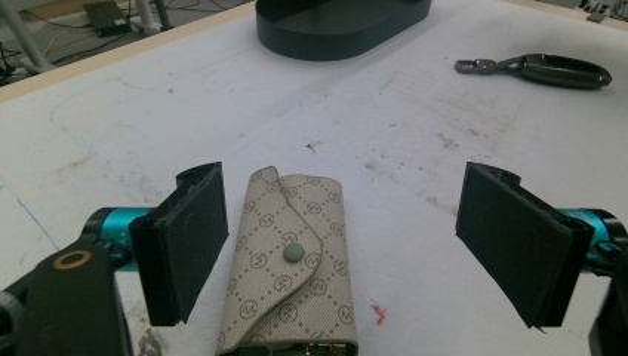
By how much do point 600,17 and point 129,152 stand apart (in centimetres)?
68.6

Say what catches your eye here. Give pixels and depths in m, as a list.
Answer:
- beige key pouch [294, 270]: 0.152 m

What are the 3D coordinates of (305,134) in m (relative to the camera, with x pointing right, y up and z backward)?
(-0.007, 0.037, -0.271)

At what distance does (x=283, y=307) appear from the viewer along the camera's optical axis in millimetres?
144

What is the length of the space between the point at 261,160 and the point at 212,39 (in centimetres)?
22.9

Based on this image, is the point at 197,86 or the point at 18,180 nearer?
the point at 18,180

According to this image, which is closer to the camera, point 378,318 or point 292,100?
point 378,318

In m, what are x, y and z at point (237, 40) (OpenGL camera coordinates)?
(-0.094, 0.168, -0.393)

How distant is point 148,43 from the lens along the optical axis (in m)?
0.38

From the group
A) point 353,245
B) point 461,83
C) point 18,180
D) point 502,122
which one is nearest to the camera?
point 353,245

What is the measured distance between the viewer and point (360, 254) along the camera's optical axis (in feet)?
0.64

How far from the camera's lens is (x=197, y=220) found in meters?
0.09

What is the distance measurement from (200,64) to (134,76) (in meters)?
0.07

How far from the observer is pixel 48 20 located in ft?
5.75

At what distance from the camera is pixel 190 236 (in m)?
0.08

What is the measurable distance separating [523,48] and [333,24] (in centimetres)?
24.9

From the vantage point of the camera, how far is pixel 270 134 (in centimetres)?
27.0

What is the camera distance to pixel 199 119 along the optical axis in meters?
0.28
